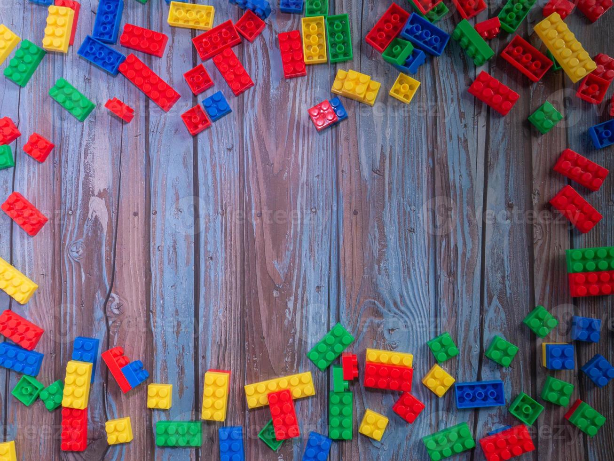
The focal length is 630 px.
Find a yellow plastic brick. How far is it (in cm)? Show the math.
Location: (277, 384)
Edges: (245, 396), (312, 381)
Apparent size = √((312 − 245)² + (396 − 381)²) = 69 px
Real size ≈ 4.6 cm
Distance from the camera = focal length × real size / apparent size = 630 × 4.6 / 69 = 42.0 cm
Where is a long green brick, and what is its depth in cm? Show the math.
Location: (72, 99)
Edges: (54, 85), (89, 114)
Apparent size = √((89 − 54)² + (114 − 85)²) = 45 px
Real size ≈ 3.1 cm
Distance from the camera = focal length × real size / apparent size = 630 × 3.1 / 45 = 43.4 cm
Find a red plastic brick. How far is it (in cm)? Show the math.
Location: (148, 82)
Edges: (124, 61), (174, 104)
Apparent size = √((174 − 124)² + (104 − 61)²) = 66 px
Real size ≈ 4.5 cm
Distance from the camera = focal length × real size / apparent size = 630 × 4.5 / 66 = 43.0 cm
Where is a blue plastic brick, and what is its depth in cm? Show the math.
Location: (100, 54)
Edges: (81, 43), (118, 65)
Apparent size = √((118 − 81)² + (65 − 43)²) = 43 px
Real size ≈ 2.9 cm
Distance from the camera = focal length × real size / apparent size = 630 × 2.9 / 43 = 42.5 cm
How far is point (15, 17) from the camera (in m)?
0.44
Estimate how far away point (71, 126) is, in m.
0.43
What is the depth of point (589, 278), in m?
0.42
